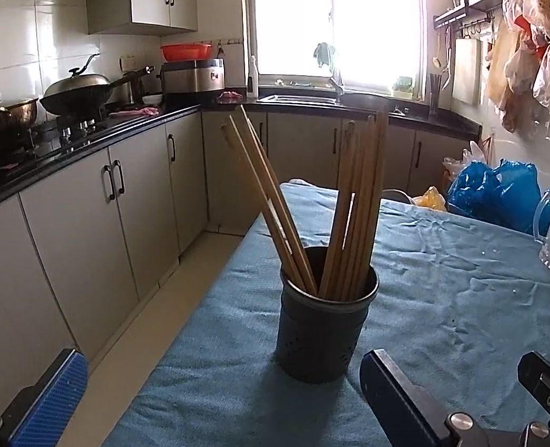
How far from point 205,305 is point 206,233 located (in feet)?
5.228

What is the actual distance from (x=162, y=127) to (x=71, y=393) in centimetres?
134.5

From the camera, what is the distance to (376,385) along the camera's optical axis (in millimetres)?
92

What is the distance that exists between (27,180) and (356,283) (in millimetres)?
816

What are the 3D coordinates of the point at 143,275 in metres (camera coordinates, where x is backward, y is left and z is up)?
(-1.281, 0.557, -0.218)

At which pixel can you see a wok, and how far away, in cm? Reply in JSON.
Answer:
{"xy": [78, 93], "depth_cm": 97.9}

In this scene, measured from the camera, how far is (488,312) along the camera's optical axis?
1.192 feet

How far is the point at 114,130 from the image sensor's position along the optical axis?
1.024 metres

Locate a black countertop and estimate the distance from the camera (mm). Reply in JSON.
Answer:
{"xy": [59, 153], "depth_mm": 787}

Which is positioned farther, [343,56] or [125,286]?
[343,56]

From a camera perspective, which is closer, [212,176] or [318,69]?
[212,176]

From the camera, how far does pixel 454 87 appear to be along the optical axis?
5.125 feet

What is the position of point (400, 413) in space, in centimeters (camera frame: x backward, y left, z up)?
(-7.6, -3.8, -5.2)

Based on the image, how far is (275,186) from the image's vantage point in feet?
0.861

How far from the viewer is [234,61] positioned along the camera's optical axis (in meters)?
1.956

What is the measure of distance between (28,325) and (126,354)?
0.467 m

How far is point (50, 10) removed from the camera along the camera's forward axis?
1004 millimetres

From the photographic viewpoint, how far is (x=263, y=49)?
6.552 ft

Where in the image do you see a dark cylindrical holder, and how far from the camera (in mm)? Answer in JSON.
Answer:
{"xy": [325, 319], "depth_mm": 230}

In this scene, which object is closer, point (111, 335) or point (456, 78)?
point (111, 335)
